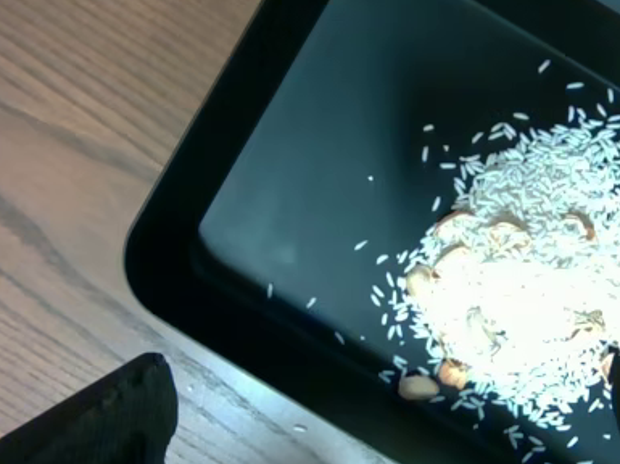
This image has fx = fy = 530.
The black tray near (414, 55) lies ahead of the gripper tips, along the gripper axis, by 163 millimetres.
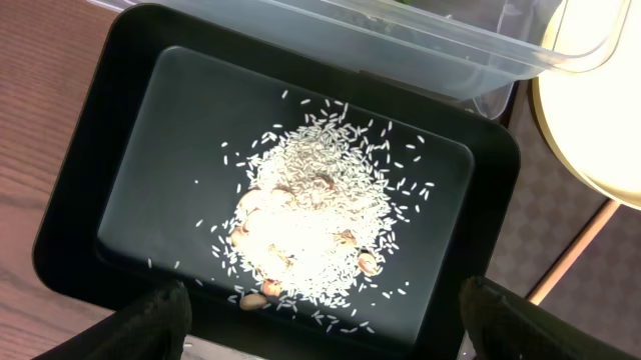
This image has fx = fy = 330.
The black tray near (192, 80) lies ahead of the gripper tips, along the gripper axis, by 173 millimetres.
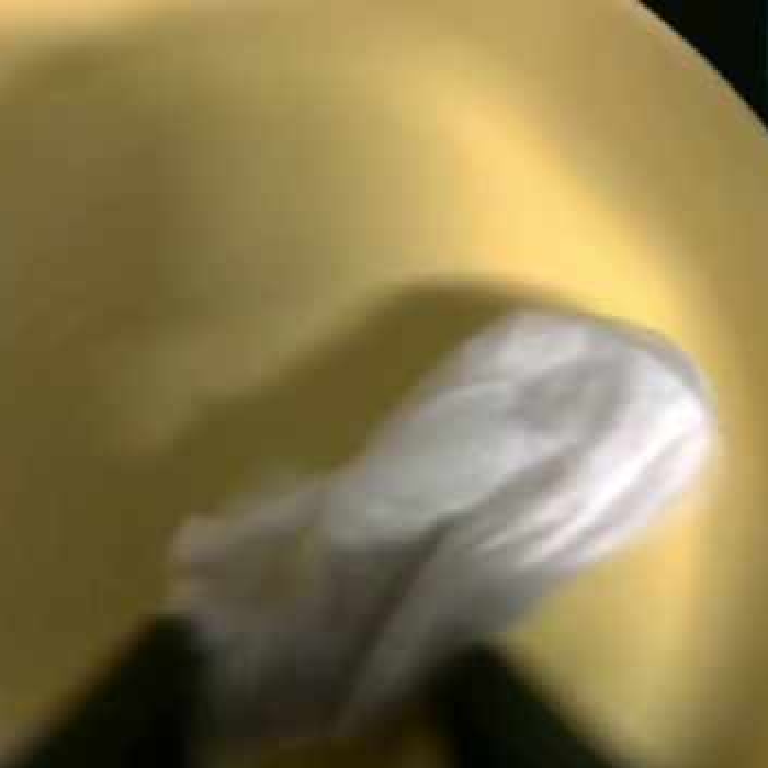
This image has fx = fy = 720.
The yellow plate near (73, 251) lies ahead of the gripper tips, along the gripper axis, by 44 millimetres.
